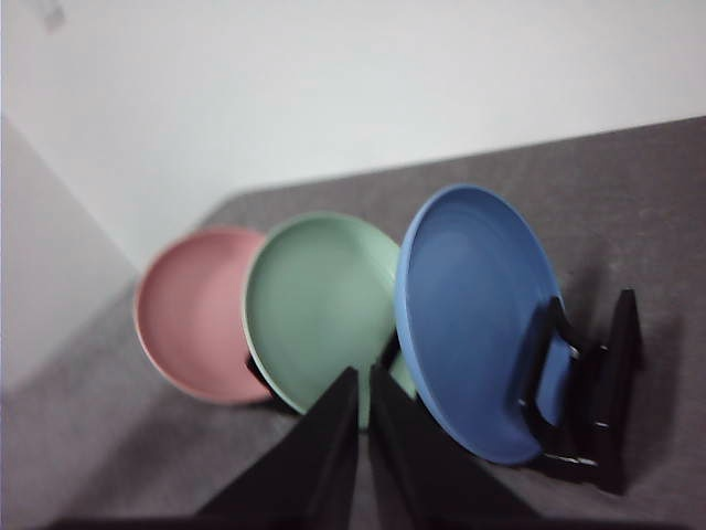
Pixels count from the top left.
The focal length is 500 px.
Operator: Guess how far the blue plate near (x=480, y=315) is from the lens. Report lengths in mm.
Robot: 383 mm
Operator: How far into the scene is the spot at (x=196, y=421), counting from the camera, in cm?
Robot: 56.1 cm
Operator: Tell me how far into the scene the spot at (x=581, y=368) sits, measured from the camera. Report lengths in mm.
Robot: 377 mm
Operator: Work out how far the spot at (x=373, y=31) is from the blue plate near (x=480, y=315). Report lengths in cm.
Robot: 50.6 cm
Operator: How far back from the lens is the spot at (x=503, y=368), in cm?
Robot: 38.1 cm
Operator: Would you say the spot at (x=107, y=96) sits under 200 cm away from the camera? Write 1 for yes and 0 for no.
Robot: 1
